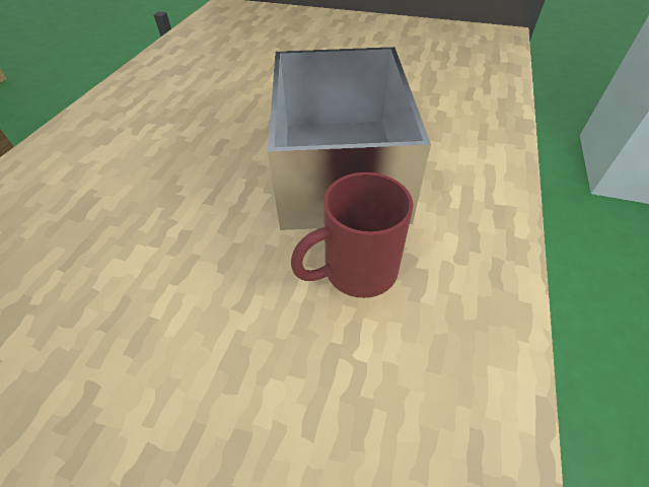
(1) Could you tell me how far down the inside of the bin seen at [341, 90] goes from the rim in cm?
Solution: Approximately 9.7 cm
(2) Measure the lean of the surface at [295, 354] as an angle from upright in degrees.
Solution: Approximately 90°
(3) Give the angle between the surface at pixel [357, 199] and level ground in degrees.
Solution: Approximately 90°
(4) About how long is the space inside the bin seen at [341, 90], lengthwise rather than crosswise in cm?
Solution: Approximately 18.2 cm
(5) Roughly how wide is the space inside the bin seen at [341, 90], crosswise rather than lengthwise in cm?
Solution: Approximately 13.1 cm
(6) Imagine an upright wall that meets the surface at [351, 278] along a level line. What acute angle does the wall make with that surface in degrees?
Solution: Approximately 0°
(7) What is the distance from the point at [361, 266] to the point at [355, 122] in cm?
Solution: Approximately 28.0 cm
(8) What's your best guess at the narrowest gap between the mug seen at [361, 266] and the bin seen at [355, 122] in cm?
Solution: Approximately 1.7 cm
